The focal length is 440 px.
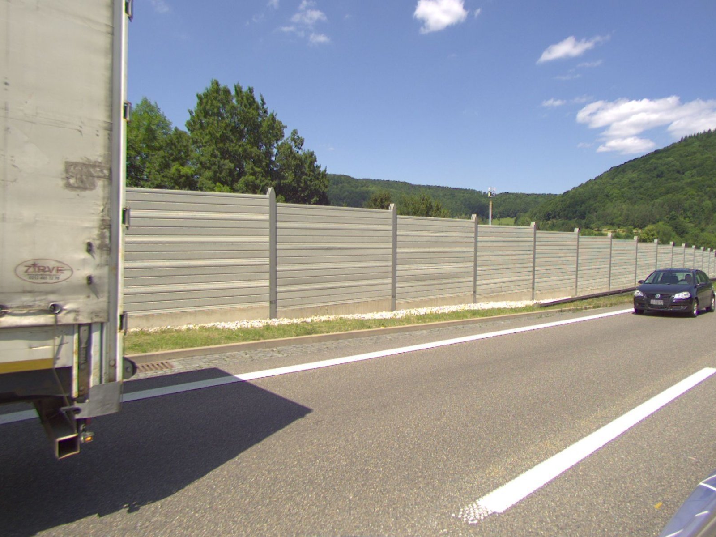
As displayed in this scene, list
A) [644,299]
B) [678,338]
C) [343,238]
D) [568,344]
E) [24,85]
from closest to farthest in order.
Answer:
[24,85], [568,344], [678,338], [343,238], [644,299]

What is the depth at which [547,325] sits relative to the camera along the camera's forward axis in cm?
1124

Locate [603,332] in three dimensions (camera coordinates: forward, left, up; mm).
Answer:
(10068, -5535, -1383)

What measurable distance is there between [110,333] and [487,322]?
8.74m

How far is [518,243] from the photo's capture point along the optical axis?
17345mm

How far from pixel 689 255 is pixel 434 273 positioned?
30583 mm

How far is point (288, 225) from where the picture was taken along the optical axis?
10818mm

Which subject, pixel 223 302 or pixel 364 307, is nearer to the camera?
pixel 223 302

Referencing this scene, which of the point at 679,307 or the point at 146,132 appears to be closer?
the point at 146,132

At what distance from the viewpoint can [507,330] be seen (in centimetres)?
1026

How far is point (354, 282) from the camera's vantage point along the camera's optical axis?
1221cm

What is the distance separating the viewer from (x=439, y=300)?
14.4 m

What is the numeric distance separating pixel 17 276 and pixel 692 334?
11878mm

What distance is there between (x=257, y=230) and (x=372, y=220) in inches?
140

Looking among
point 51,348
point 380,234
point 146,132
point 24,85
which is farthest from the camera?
point 380,234

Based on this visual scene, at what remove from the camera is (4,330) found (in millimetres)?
2233

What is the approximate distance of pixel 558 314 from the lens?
45.4 feet

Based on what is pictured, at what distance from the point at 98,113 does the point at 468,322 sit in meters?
10.3

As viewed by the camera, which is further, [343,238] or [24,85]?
[343,238]

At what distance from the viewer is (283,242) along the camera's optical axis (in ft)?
35.2

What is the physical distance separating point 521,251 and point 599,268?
24.5ft

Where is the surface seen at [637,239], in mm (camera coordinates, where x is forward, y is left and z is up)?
(25529, -16012, 1614)

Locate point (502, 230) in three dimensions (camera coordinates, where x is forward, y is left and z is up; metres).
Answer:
(16.60, -5.40, 1.36)
